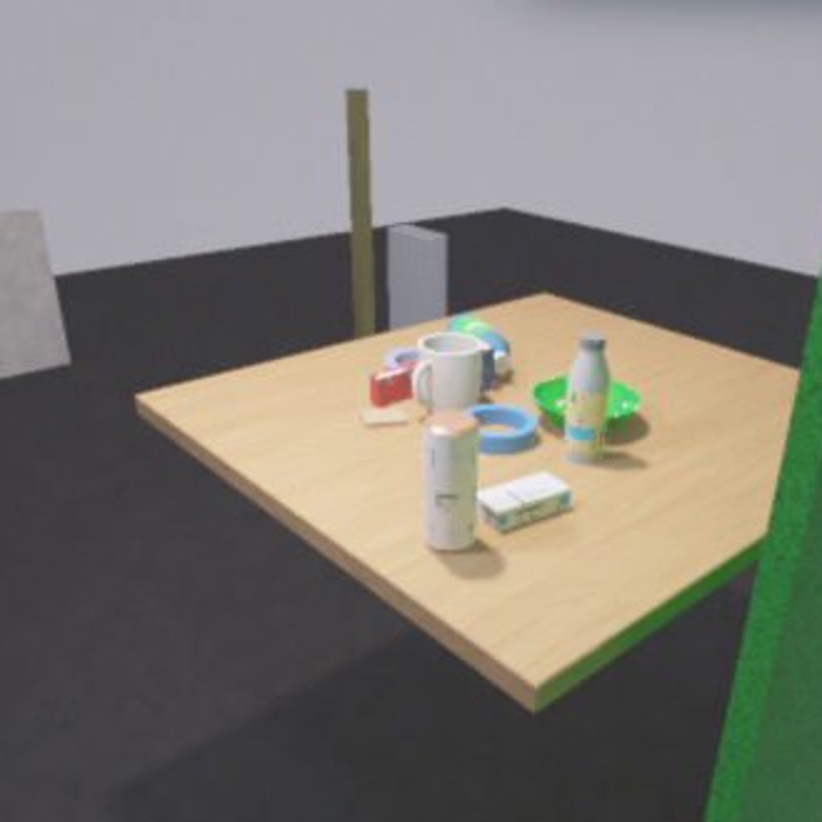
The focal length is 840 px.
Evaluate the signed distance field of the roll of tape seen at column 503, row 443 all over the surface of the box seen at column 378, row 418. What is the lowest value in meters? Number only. 0.07
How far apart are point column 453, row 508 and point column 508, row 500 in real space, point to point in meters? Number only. 0.09
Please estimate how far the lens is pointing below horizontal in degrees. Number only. 24
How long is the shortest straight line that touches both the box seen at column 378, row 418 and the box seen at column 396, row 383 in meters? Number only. 0.02
